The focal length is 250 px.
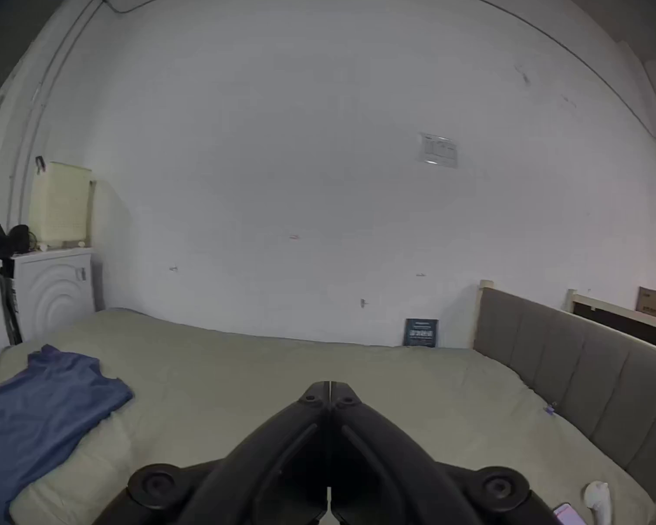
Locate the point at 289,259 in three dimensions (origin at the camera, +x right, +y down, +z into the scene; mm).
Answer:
(-177, -13, 1127)

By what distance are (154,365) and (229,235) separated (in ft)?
2.21

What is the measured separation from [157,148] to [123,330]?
97.9cm

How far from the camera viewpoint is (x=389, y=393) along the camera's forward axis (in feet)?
2.21

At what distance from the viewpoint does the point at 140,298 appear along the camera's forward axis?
115.3 centimetres

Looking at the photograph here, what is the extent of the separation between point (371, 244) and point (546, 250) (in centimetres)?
110.5

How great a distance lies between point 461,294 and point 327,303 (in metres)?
0.68

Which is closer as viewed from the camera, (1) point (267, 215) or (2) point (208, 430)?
(2) point (208, 430)

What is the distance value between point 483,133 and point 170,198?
1.70m

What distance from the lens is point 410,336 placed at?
1.14m

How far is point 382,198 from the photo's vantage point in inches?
43.44

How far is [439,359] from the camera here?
0.92m

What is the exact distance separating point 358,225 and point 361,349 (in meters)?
0.55

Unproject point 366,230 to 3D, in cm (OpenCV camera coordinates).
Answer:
(17.7, -14.6, 111.4)

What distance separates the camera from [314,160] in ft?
3.60

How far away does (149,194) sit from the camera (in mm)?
1113

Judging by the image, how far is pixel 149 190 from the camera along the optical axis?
111.1cm

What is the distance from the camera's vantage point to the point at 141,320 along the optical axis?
1017mm

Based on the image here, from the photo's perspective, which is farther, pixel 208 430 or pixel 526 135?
pixel 526 135

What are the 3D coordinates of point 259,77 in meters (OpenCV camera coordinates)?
(-0.369, -0.993, 1.062)

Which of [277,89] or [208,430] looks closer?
[208,430]
